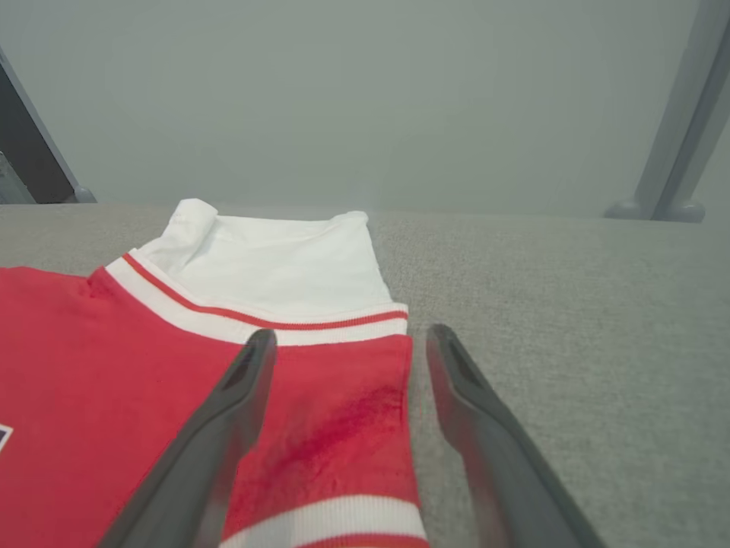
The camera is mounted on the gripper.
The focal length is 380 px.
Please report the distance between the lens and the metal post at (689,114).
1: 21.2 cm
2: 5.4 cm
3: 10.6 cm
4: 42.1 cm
4
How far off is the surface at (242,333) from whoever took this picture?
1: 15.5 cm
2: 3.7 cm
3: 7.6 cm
1
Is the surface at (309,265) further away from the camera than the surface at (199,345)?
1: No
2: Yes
2
